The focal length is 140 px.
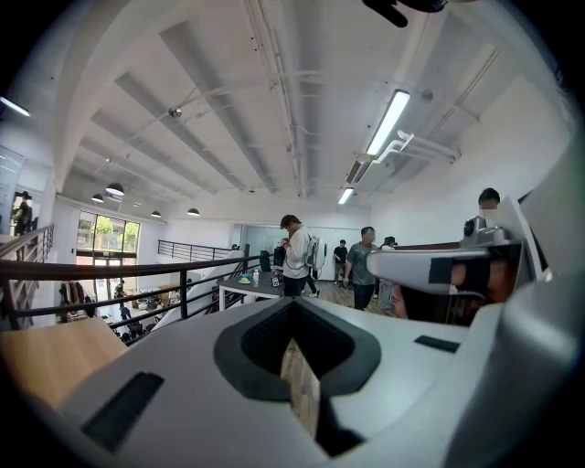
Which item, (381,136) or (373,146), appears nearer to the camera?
(381,136)

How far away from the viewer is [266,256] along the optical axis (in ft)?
9.80

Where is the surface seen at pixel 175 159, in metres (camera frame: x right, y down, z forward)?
(-3.498, -2.121, 3.139)

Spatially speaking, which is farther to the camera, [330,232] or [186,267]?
[330,232]

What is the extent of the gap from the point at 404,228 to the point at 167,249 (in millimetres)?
9238

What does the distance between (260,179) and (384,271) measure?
472.9 cm

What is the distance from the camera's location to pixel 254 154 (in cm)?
332.2

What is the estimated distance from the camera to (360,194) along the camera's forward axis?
4379mm

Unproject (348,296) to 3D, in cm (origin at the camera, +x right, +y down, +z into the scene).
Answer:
(155.9, 181.8, 334.8)

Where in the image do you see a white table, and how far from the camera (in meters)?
(242, 290), 1.460 meters

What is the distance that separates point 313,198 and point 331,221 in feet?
3.76

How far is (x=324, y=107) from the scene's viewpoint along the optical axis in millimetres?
1725

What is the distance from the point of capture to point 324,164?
10.949ft

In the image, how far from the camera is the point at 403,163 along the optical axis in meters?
2.35

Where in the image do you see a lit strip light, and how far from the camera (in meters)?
(388, 119), 1.201 meters

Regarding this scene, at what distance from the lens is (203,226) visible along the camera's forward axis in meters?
5.27

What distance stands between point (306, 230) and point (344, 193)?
249.9 cm

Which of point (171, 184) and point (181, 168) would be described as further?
point (171, 184)

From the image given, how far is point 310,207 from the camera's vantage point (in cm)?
526.0
